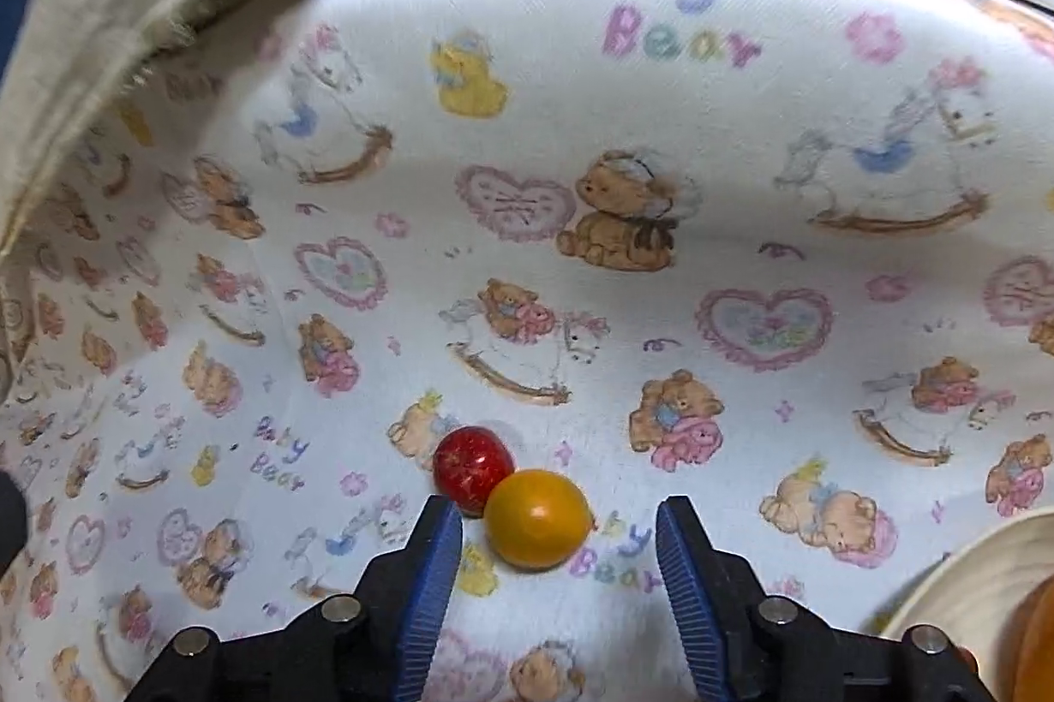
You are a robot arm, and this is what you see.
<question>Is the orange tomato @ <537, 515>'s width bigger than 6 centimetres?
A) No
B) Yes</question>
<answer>A</answer>
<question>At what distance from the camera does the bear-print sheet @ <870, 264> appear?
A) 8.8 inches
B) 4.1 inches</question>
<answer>B</answer>
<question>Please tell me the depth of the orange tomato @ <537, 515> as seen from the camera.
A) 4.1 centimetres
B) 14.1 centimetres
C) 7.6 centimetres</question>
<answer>B</answer>
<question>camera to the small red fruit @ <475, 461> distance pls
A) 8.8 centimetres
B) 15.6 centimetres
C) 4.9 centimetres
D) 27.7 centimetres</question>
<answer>B</answer>
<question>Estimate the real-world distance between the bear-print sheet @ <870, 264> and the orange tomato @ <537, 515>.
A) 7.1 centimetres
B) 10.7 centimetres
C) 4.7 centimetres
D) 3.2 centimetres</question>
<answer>B</answer>
